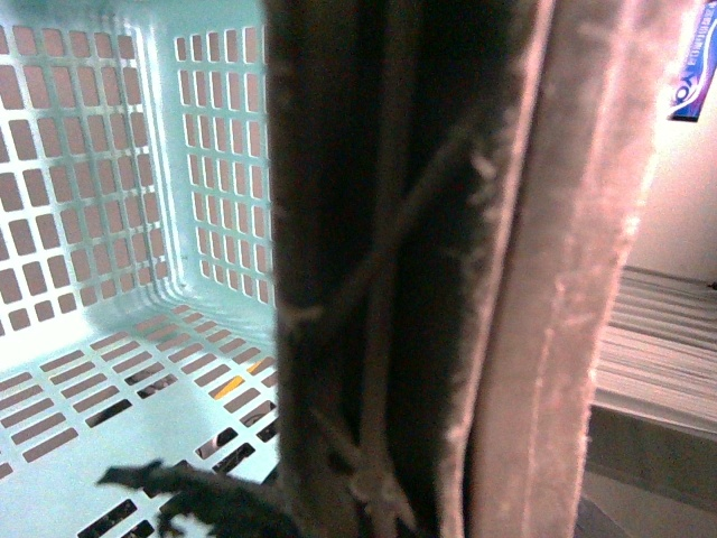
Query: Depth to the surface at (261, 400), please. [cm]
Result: Maybe 25.4 cm.
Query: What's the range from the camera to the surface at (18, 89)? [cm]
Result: Around 23.4 cm.
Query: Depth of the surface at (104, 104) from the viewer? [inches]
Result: Close to 10.6 in.
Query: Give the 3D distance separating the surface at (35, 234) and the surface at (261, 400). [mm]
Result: Roughly 164 mm.
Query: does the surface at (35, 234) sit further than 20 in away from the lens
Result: no
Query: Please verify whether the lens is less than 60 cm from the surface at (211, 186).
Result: yes
